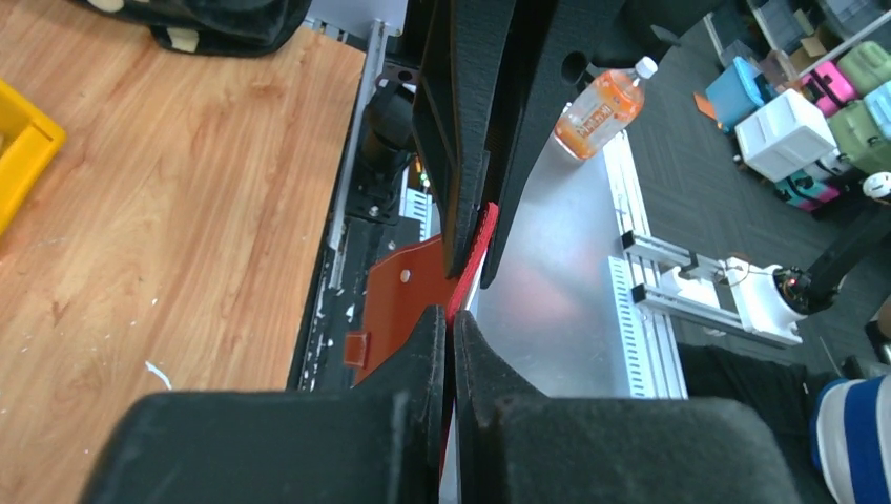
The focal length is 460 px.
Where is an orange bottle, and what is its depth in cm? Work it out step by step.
Location: (604, 109)
Endpoints: (590, 85), (628, 123)
Apparent size = √((628 - 590)² + (123 - 85)²) = 54 px
True size ≈ 9.3 cm
Distance = focal length × true size / apparent size = 460 × 9.3 / 54 = 79.2 cm
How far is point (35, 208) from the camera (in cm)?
41.7
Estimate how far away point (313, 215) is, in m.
0.552
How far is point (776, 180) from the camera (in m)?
3.398
